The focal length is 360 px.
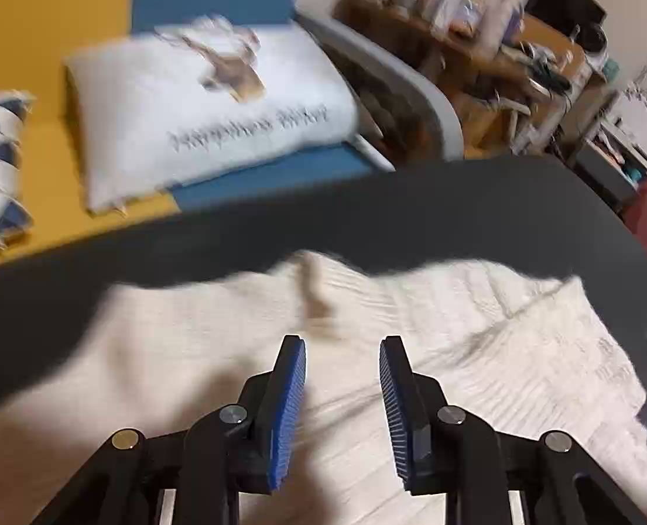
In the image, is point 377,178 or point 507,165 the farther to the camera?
point 507,165

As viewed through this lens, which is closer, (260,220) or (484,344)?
(484,344)

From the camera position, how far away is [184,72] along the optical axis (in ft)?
1.536

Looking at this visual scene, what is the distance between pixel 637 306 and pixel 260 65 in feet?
2.178

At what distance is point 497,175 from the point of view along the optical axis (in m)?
0.390

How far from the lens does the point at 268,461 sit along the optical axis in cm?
6.8

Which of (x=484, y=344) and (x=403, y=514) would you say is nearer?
(x=403, y=514)

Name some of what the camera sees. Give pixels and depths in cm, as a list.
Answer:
- worktop (468,204): 32.5 cm

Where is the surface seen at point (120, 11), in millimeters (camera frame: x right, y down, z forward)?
(-377, -446, 455)

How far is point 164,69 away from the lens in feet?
1.496

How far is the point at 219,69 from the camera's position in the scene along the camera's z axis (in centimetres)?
49.4

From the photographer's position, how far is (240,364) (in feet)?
0.498

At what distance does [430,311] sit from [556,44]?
2078 millimetres

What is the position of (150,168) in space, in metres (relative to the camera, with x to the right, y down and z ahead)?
(-0.242, -0.128, 0.450)

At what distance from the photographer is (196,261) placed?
198mm

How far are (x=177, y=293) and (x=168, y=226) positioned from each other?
6.1cm

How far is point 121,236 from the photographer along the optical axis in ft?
0.639

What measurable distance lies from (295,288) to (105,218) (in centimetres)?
37.0
